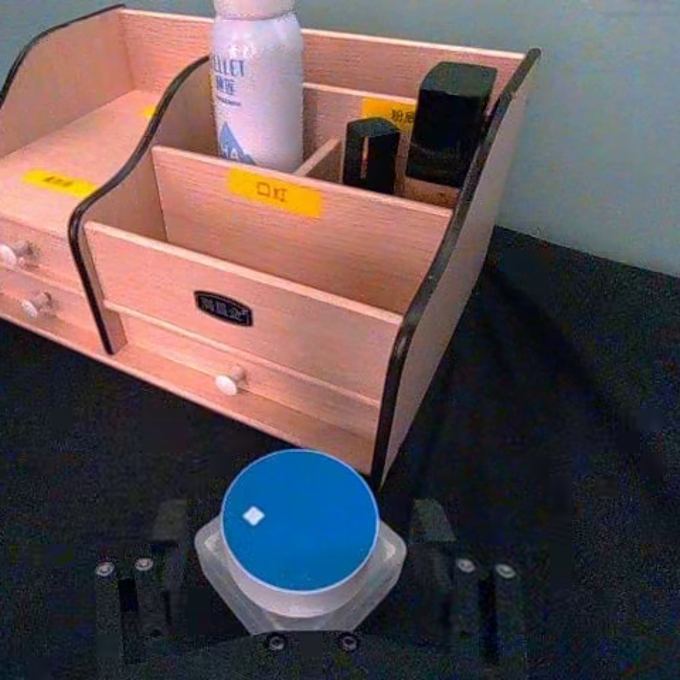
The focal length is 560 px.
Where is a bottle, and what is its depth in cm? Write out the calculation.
Location: (257, 36)
Edge pixels: (213, 86), (302, 86)
Apparent span = 302 − 213 = 89 px
True span ≈ 4.2 cm
Depth = focal length × true span / apparent span = 560 × 4.2 / 89 = 26.4 cm
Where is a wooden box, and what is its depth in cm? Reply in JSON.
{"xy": [295, 301], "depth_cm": 22.5}
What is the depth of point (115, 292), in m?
0.285
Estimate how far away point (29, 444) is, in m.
0.284
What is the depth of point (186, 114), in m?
0.307
